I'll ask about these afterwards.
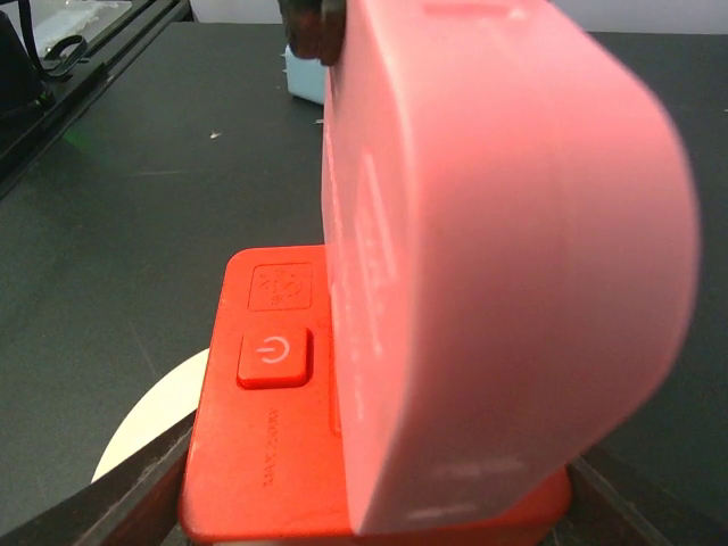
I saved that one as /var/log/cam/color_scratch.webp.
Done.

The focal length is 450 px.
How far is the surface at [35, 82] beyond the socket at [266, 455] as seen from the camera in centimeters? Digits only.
24.7
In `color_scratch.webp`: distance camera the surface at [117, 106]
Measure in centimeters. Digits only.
35.4
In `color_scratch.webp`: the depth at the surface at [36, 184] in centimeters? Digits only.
27.9
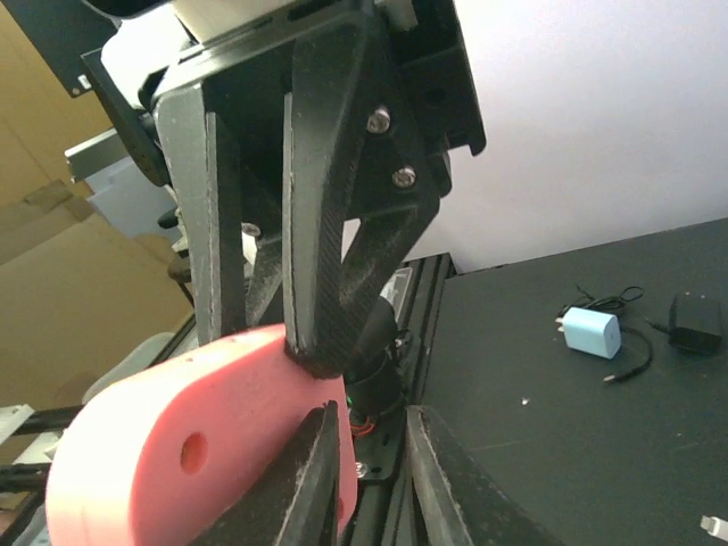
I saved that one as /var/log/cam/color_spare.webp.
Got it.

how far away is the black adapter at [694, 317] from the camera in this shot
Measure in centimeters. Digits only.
39.6
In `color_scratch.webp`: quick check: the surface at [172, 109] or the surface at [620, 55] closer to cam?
surface at [172, 109]
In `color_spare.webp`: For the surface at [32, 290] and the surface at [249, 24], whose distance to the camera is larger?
surface at [32, 290]
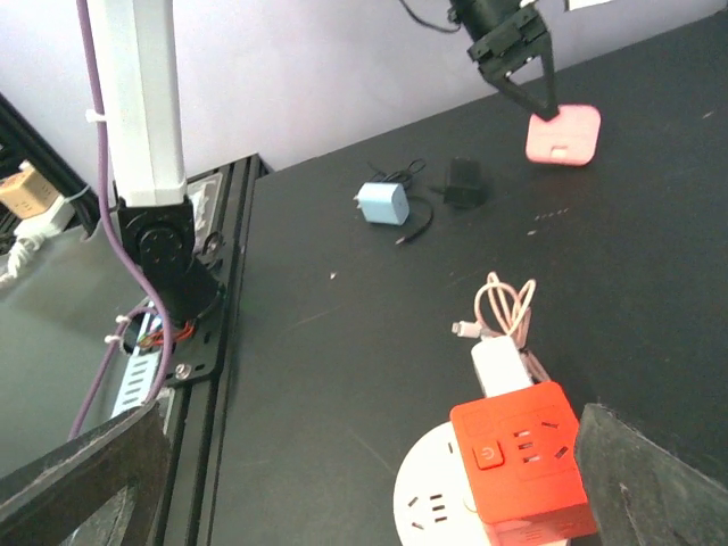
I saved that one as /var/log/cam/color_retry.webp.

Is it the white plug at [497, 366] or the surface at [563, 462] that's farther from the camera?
white plug at [497, 366]
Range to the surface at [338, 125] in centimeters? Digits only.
69.9
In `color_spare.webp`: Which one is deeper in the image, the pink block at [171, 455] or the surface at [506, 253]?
surface at [506, 253]
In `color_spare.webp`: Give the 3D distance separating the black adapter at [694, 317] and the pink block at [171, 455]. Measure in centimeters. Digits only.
46.8
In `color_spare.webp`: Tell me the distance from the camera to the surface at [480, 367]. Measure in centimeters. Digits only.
49.8
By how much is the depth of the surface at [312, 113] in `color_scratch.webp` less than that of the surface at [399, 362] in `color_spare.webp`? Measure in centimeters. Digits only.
20.0
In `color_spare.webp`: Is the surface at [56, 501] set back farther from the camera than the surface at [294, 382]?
No
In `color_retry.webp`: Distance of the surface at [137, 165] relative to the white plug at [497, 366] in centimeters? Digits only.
32.0
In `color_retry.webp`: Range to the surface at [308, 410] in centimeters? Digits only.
37.1
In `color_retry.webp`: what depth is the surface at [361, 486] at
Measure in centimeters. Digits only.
31.5
